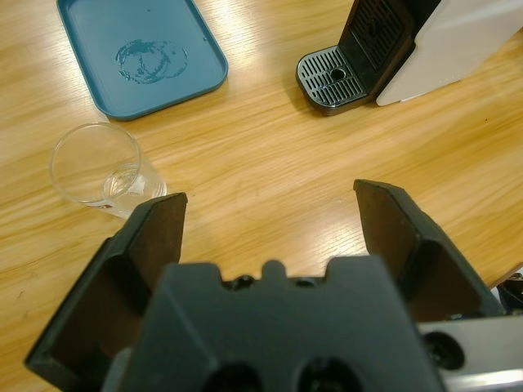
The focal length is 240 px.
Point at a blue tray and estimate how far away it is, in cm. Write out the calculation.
Location: (138, 53)
Edge pixels: (79, 65), (203, 20)
Apparent span = sqrt((203 - 79)**2 + (65 - 20)**2) = 132 px
Real span ~ 17.1 cm
Depth = focal length * real span / apparent span = 240 * 17.1 / 132 = 31.1 cm
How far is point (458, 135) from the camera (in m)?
0.35
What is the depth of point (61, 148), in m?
0.20
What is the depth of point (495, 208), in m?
0.33
